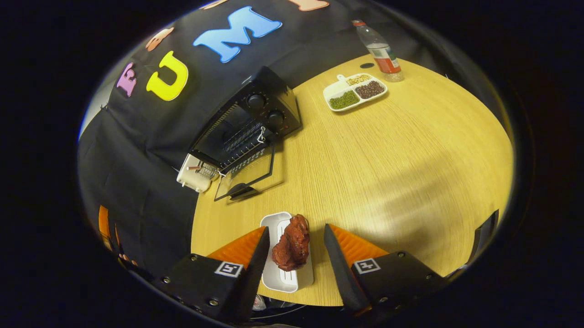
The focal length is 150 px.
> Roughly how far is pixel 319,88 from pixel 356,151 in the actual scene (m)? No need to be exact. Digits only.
0.34
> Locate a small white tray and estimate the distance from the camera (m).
273,274, 0.17 meters
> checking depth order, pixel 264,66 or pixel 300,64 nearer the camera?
pixel 264,66
